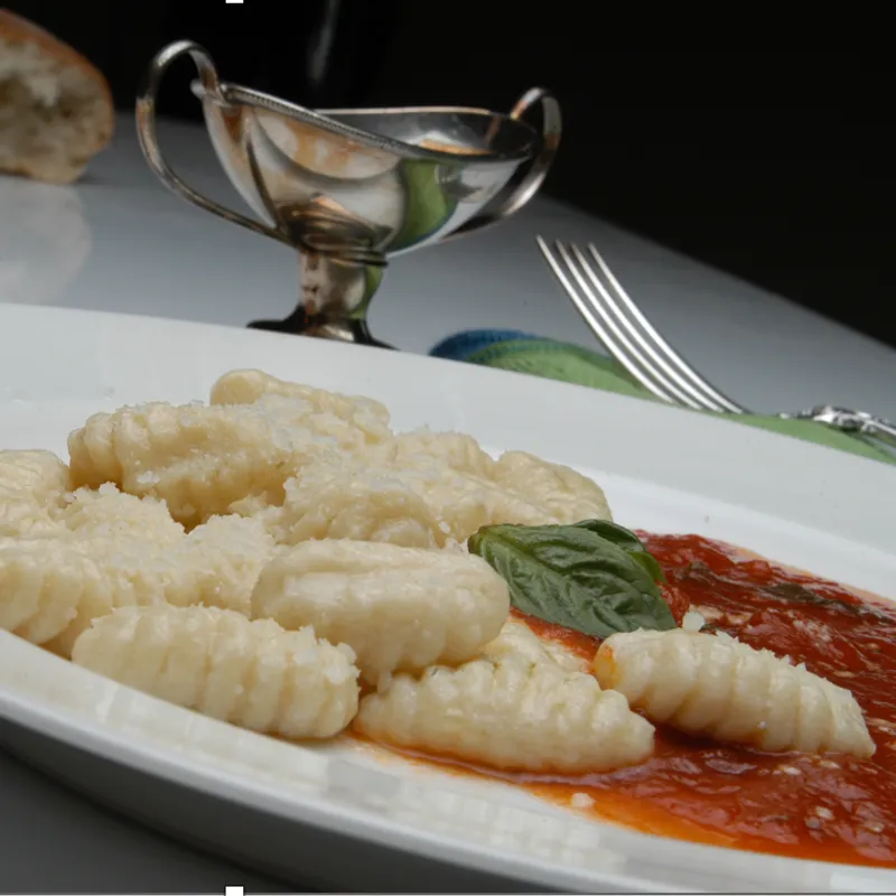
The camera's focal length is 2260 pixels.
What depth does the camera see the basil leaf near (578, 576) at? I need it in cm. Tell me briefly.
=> Maybe 32.7 cm.
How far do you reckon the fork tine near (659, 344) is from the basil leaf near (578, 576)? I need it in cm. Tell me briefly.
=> Roughly 19.3 cm.
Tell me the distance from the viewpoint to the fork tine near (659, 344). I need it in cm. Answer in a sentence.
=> It's about 51.3 cm away.
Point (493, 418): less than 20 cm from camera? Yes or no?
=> no
